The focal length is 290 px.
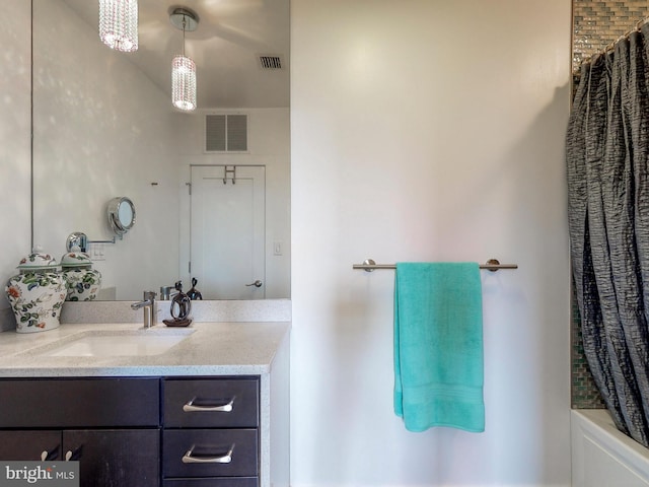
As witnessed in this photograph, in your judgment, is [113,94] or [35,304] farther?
[113,94]

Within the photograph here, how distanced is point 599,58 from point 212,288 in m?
1.94

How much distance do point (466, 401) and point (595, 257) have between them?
77 cm

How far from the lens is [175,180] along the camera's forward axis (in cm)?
140

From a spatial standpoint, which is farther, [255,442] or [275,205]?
[275,205]

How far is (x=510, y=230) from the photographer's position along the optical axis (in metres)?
1.32

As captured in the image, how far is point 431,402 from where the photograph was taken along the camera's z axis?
1212 millimetres

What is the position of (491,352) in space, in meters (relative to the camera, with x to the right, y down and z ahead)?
(0.76, 0.50, 1.33)

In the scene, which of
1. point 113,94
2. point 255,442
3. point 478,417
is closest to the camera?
point 255,442

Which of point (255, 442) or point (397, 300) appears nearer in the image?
point (255, 442)

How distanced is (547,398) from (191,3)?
95.9 inches

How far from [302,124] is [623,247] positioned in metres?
1.33

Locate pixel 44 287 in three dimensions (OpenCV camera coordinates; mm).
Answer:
(-1164, 183, 1203)

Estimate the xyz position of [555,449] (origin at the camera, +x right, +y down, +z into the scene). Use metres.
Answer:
(1.05, 0.94, 1.32)

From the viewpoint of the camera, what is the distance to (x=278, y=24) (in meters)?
1.36

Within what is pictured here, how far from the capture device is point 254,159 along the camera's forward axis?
4.58 feet

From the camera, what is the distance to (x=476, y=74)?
1313 millimetres

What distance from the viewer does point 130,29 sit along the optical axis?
1.07 metres

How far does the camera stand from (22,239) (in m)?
1.30

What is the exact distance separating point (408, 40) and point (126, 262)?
169cm

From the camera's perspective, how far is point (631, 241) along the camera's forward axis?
1041 mm

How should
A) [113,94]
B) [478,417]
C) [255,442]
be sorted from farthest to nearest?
[113,94] > [478,417] > [255,442]

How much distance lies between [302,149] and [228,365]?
3.10ft
